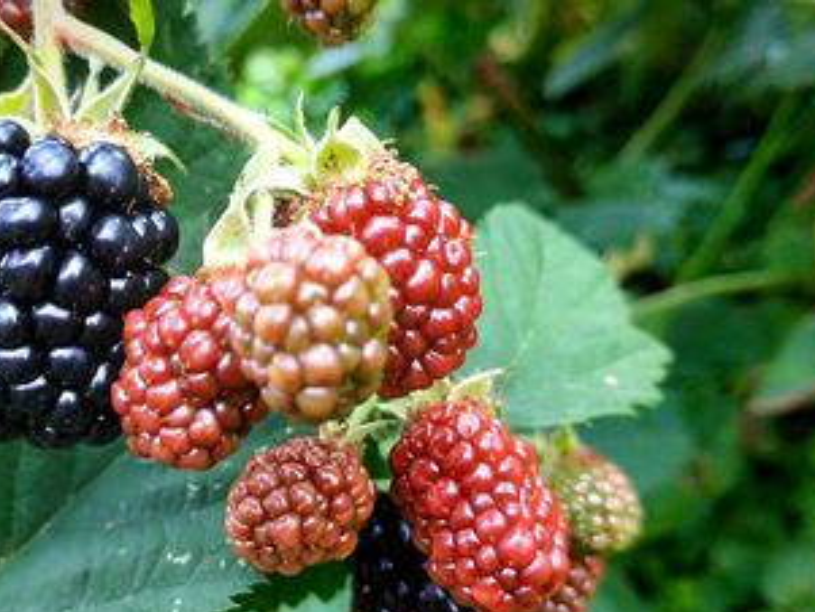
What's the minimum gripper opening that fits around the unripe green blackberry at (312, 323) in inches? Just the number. 0.5
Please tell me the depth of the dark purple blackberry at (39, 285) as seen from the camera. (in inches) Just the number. 6.0
